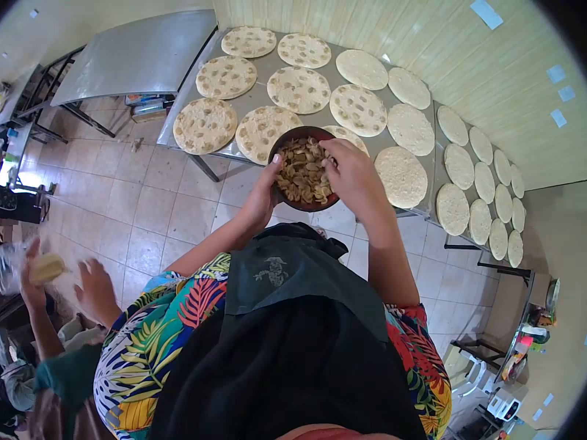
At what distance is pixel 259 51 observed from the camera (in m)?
0.636

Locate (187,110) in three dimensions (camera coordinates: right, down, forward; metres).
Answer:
(-0.319, -0.345, 0.584)

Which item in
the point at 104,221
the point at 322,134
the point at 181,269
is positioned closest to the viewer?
the point at 181,269

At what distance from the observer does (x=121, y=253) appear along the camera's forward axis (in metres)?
1.229

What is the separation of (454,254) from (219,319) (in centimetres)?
187.4

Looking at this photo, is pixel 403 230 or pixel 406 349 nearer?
pixel 406 349

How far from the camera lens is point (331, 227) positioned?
141.8cm

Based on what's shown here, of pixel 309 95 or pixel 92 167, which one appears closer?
pixel 309 95

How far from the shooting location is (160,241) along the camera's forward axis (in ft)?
4.213

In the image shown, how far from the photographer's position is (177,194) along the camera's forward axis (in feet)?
4.314

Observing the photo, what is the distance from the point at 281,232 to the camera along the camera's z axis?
493 mm

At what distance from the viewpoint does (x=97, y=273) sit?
1.042 feet

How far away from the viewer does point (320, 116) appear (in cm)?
66.9

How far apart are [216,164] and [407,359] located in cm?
137.0

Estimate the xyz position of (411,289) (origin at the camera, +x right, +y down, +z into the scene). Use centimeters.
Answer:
(19.9, 11.1, 32.6)

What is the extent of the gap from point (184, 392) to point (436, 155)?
1.005 m

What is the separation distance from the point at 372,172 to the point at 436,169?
0.679 meters

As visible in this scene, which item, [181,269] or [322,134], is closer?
[181,269]

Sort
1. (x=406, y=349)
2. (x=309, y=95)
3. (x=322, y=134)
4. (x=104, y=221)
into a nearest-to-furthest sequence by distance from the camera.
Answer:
1. (x=406, y=349)
2. (x=322, y=134)
3. (x=309, y=95)
4. (x=104, y=221)

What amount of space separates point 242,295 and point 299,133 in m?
0.294

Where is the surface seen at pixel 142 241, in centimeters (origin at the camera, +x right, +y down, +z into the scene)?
(-100.4, 13.2, 125.7)

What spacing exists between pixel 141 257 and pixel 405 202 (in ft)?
5.019

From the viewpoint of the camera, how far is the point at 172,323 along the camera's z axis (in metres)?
0.180
